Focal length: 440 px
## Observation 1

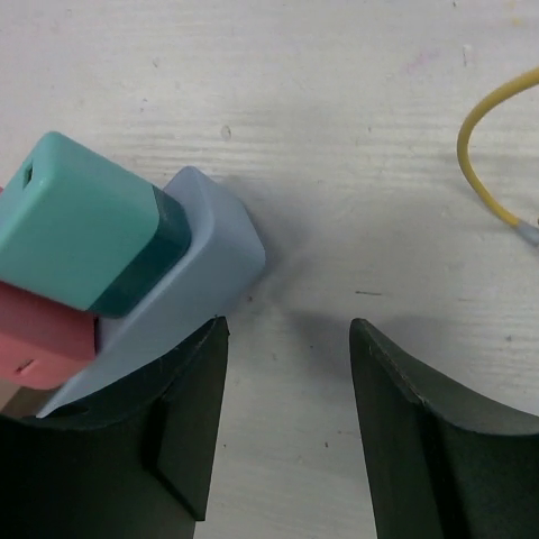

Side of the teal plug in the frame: left.
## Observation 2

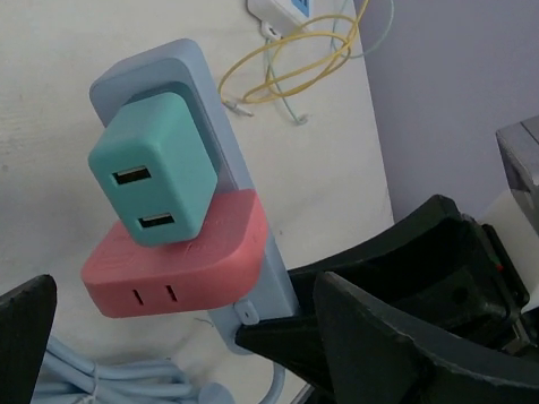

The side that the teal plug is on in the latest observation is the left.
